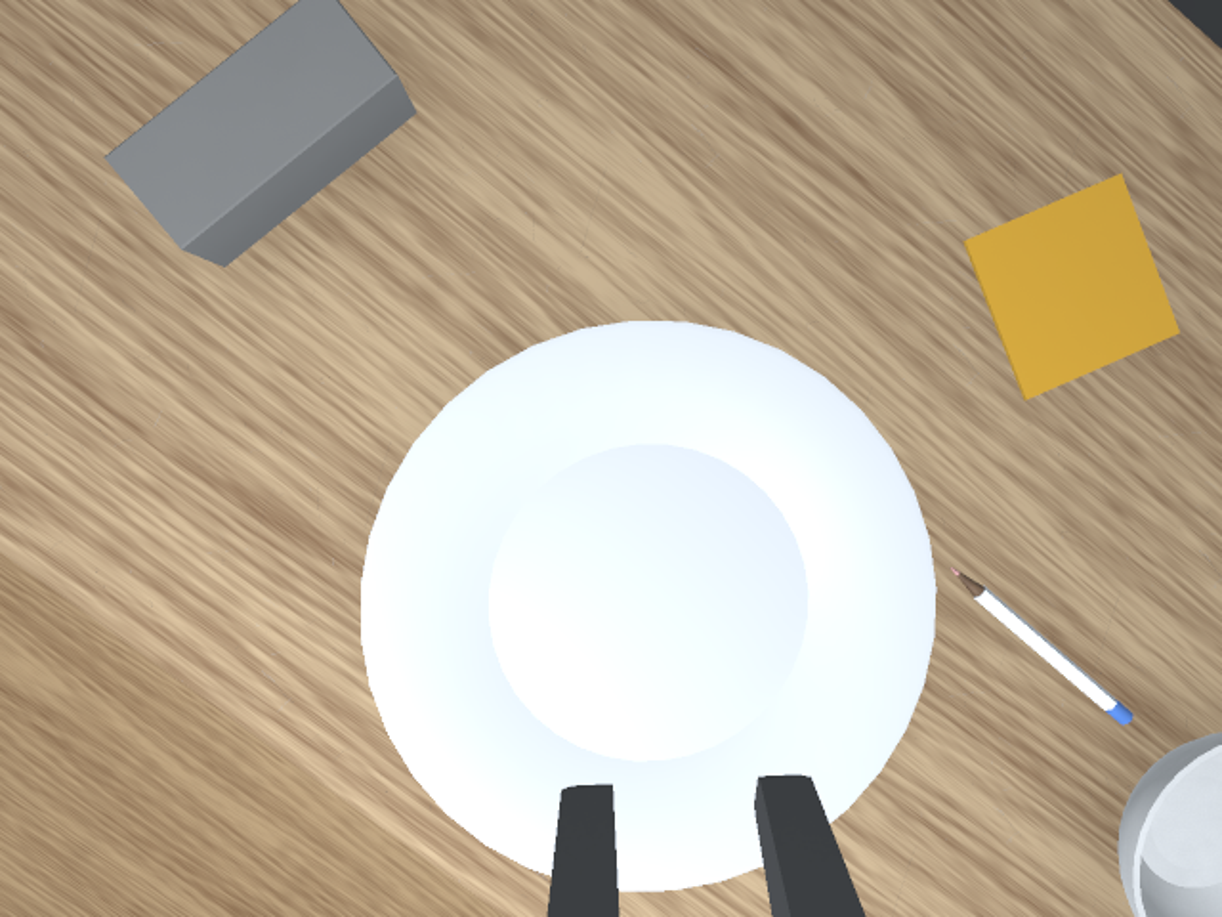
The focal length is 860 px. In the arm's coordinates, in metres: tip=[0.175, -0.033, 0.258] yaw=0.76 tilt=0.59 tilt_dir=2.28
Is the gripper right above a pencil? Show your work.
Pencil: at (1047, 650)
Where the gripper would land: (597, 514)
Error right in the picture ≈ 0.208 m
Error up in the picture ≈ -0.075 m
Picture right, in the arm's axes = (cos(yaw), sin(yaw)) = (cos(0.76), sin(0.76)) = (0.725, 0.689)
Picture up, in the arm's axes = (-sin(yaw), cos(yaw)) = (-0.689, 0.725)
Move = error right · picture right + error up · picture up = 0.208 · (0.725, 0.689) + (-0.075) · (-0.689, 0.725) = (0.202, 0.089) m
Goal = tip + move = (0.175, -0.033) + (0.202, 0.089) = (0.377, 0.056) m
Length of the move = √(0.202² + 0.089²) = 0.221 m
Lined up (within 0.02 m)? 0.221 ≥ 0.02, so no
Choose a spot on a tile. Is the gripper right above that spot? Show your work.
Tile: at (1072, 287)
Where the gripper would land: (597, 514)
Error right in the picture ≈ 0.225 m
Error up in the picture ≈ 0.094 m
Picture right, in the arm's axes = (cos(yaw), sin(yaw)) = (cos(0.76), sin(0.76)) = (0.725, 0.689)
Picture up, in the arm's axes = (-sin(yaw), cos(yaw)) = (-0.689, 0.725)
Move = error right · picture right + error up · picture up = 0.225 · (0.725, 0.689) + 0.094 · (-0.689, 0.725) = (0.098, 0.223) m
Goal = tip + move = (0.175, -0.033) + (0.098, 0.223) = (0.273, 0.190) m
Length of the move = √(0.098² + 0.223²) = 0.244 m
Lined up (within 0.02 m)? 0.244 ≥ 0.02, so no
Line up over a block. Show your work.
Block: at (264, 130)
Where the gripper would land: (597, 514)
Error right in the picture ≈ -0.124 m
Error up in the picture ≈ 0.161 m
Picture right, in the arm's axes = (cos(yaw), sin(yaw)) = (cos(0.76), sin(0.76)) = (0.725, 0.689)
Picture up, in the arm's axes = (-sin(yaw), cos(yaw)) = (-0.689, 0.725)
Move = error right · picture right + error up · picture up = -0.124 · (0.725, 0.689) + 0.161 · (-0.689, 0.725) = (-0.201, 0.031) m
Goal = tip + move = (0.175, -0.033) + (-0.201, 0.031) = (-0.026, -0.002) m
Length of the move = √((-0.201)² + 0.031²) = 0.203 m
Already lined up (within 0.02 m)? 0.203 ≥ 0.02, so no
